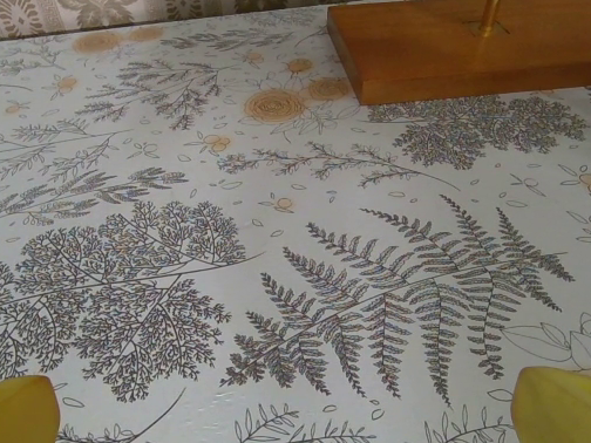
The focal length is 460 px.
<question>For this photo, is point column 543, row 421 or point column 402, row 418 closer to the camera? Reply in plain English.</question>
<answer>Point column 543, row 421 is the nearer one.</answer>
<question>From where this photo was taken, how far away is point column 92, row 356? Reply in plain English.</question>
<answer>It's 0.178 m away.</answer>
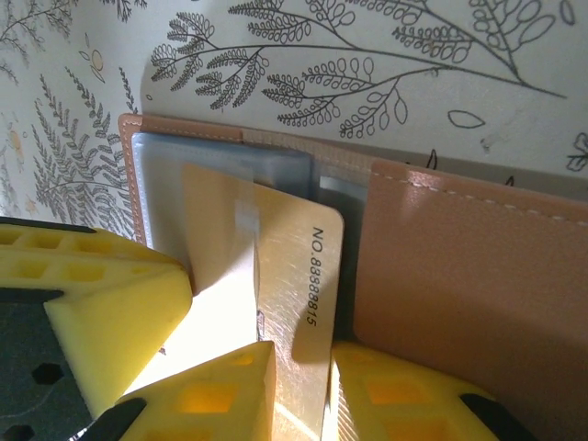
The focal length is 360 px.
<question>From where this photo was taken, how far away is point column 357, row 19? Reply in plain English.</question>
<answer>It's 0.072 m away.</answer>
